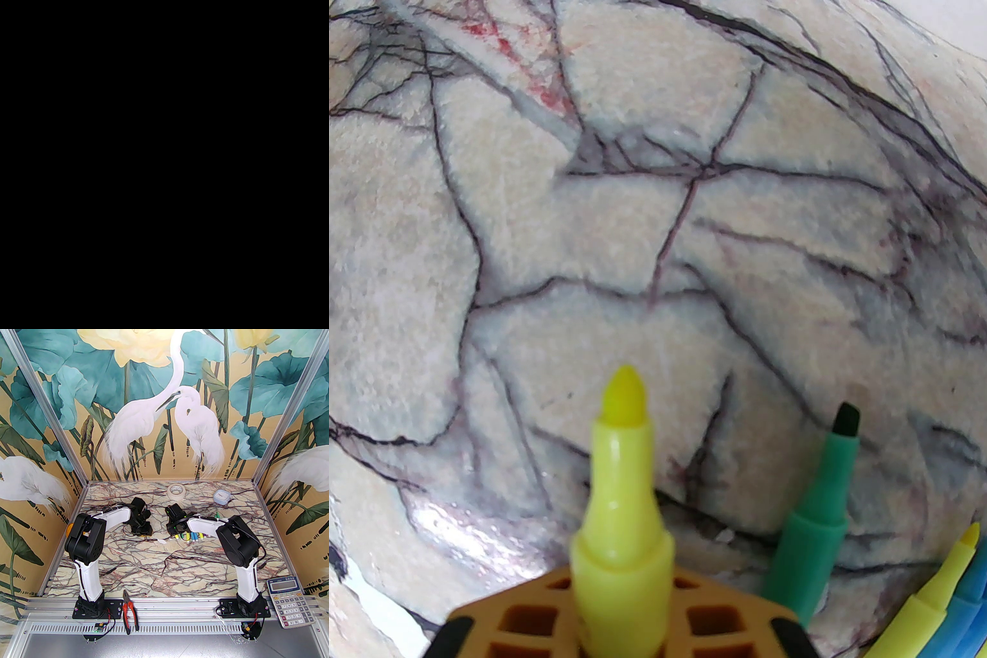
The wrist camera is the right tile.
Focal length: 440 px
Is the green marker at 819,508 positioned less than 9 centimetres from the arm's fingertips?
Answer:
yes
